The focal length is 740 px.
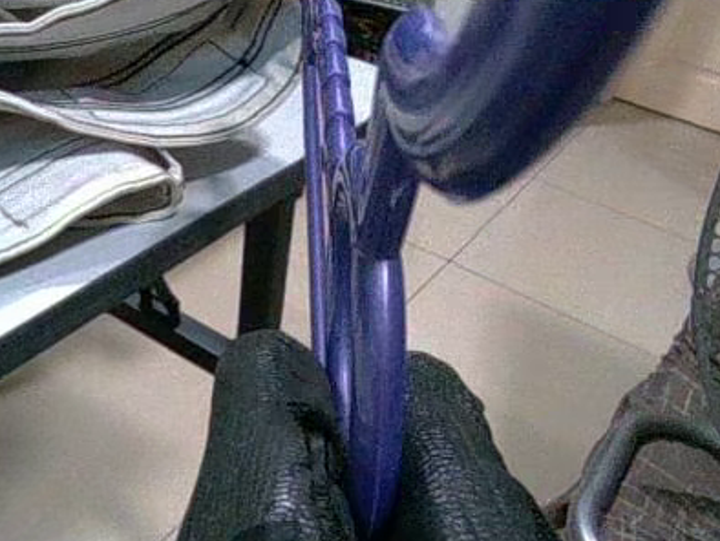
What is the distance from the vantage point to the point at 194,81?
12.84 inches

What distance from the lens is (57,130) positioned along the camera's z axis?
27.3 cm

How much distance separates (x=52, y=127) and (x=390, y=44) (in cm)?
24.4

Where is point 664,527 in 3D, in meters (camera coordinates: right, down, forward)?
(0.240, 0.205, 0.602)

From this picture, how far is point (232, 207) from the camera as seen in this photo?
316mm

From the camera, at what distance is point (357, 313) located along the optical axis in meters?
0.070

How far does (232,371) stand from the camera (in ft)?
0.245

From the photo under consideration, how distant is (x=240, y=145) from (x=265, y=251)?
0.516ft

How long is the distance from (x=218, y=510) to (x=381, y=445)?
1.6 cm

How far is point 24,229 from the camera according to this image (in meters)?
0.241

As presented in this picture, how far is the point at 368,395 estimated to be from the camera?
0.068m

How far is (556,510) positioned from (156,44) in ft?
1.694

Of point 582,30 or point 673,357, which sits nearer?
point 582,30

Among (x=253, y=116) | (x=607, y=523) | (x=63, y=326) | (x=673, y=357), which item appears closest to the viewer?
(x=63, y=326)

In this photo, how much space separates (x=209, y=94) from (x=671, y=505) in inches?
20.42

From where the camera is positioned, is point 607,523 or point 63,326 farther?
point 607,523

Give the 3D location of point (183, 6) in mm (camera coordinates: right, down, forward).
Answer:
(-68, -101, 286)

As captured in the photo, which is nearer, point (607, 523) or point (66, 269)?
point (66, 269)

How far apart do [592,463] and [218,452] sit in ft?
2.085

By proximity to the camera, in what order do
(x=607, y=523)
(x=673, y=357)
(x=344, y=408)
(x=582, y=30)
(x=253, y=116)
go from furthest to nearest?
1. (x=673, y=357)
2. (x=607, y=523)
3. (x=253, y=116)
4. (x=344, y=408)
5. (x=582, y=30)

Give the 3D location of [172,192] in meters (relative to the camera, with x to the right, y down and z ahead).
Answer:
(-0.072, -0.029, 0.280)

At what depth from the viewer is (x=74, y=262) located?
0.254 meters

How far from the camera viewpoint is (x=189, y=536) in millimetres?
59
